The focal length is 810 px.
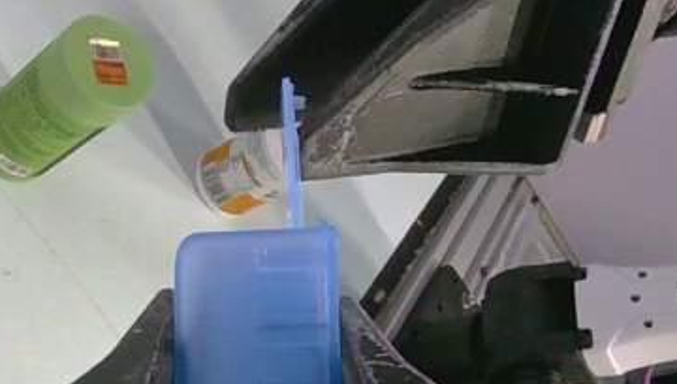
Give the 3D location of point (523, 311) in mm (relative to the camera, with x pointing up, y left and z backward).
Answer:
(-81, -124, -559)

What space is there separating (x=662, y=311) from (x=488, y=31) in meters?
0.37

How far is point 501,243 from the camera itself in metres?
0.80

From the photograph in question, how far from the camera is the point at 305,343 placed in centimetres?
10.9

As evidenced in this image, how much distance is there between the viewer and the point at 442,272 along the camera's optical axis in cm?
69.7

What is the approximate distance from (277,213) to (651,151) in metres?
0.42

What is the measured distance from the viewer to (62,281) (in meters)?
0.44

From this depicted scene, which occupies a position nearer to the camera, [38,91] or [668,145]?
[38,91]

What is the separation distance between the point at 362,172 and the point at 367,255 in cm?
45.4

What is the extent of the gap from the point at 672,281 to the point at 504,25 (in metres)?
0.37

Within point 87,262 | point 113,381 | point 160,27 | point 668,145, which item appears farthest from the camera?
point 668,145

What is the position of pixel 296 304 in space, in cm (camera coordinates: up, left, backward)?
(-1.5, 0.6, -11.1)

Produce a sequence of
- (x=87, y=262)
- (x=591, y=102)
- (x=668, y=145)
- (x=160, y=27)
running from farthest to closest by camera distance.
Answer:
(x=668, y=145) > (x=160, y=27) > (x=87, y=262) > (x=591, y=102)

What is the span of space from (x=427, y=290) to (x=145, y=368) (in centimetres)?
58.8

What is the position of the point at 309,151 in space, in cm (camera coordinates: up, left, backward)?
(0.9, 0.7, -18.8)

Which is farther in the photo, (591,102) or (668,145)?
(668,145)

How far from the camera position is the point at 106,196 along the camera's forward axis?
1.589 feet

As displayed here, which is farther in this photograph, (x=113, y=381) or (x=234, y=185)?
(x=234, y=185)

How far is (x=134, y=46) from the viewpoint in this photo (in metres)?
0.40

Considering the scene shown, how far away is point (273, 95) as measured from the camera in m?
0.21

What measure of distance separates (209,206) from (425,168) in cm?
34.6

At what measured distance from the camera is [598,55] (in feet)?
0.70

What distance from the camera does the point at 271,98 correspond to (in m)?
0.21
